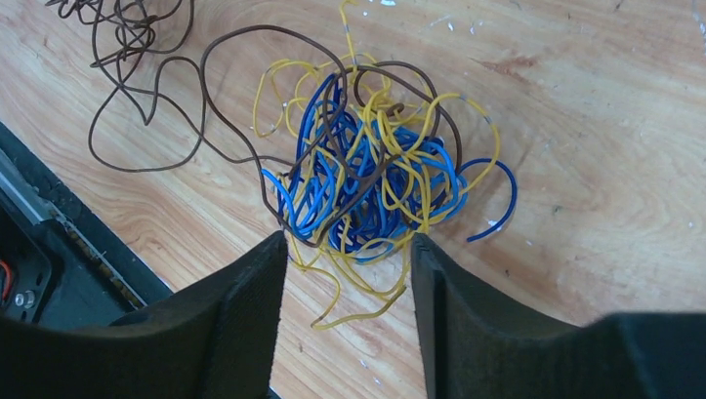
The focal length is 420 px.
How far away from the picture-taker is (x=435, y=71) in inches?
7.85

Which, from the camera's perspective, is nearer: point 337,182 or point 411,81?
point 337,182

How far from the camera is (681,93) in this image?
6.02 inches

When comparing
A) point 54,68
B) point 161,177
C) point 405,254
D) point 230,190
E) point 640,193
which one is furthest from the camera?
point 54,68

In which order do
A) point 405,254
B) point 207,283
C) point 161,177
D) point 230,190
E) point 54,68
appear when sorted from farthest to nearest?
point 54,68 → point 161,177 → point 230,190 → point 405,254 → point 207,283

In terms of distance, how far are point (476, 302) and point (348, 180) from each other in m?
0.096

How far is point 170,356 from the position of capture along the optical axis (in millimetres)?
61

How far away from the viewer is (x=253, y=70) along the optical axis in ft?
0.833

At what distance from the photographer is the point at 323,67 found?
23.0 centimetres

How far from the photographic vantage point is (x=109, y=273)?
31.3cm

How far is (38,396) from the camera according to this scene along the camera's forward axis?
0.137 feet

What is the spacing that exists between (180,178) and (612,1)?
10.05 inches

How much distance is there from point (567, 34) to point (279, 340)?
0.675 ft

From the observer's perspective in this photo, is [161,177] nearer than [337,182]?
No

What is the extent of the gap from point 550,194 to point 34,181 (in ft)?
1.349

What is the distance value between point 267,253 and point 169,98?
0.214 metres

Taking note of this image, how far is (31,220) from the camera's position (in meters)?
0.357

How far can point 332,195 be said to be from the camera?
0.169 metres

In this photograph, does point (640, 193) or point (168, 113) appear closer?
point (640, 193)

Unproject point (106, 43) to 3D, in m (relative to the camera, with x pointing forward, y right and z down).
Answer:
(0.327, -0.191, -0.121)

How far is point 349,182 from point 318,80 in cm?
8.5

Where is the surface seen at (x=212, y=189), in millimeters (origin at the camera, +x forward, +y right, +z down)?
(263, -87, -6)

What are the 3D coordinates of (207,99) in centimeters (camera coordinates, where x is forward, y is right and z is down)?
(26.8, -9.2, -6.4)
